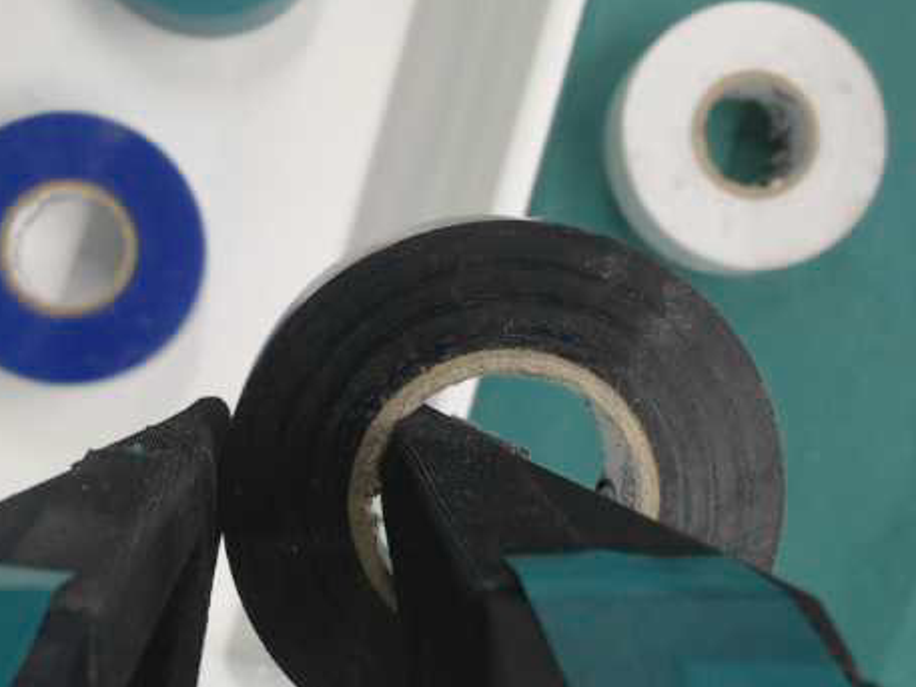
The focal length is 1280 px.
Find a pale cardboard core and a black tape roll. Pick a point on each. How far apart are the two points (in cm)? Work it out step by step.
Pale cardboard core: at (69, 239), depth ≈ 35.3 cm
Black tape roll: at (496, 287), depth ≈ 14.1 cm
Offset across the image ≈ 8.9 cm
Depth offset = 35.3 - 14.1 = 21.2 cm
Straight-line distance = √(offset across the image² + depth offset²) = √(8.9² + 21.2²) = 23.0 cm
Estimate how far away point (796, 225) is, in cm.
35.8
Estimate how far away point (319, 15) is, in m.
0.368
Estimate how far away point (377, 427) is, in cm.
14.6
